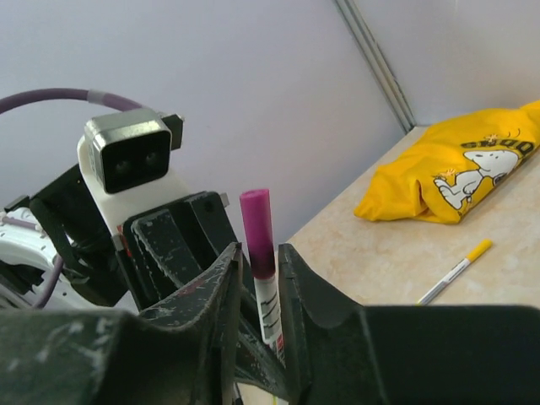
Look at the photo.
**Would an arrow drawn from the gripper pointing toward the yellow cap at (486, 244) aim to the right or left?**
right

**With x increasing toward the image's left edge, which of the purple cap at (256, 200) or the yellow cap at (486, 244) has the larger x?**
the purple cap

**Would the lens need a shorter focus distance for the yellow cap at (486, 244) than for the purple cap at (256, 200)?**
no

**If someone said the purple cap at (256, 200) is nearer the camera than the yellow cap at (486, 244), would they be right or wrong?**
right

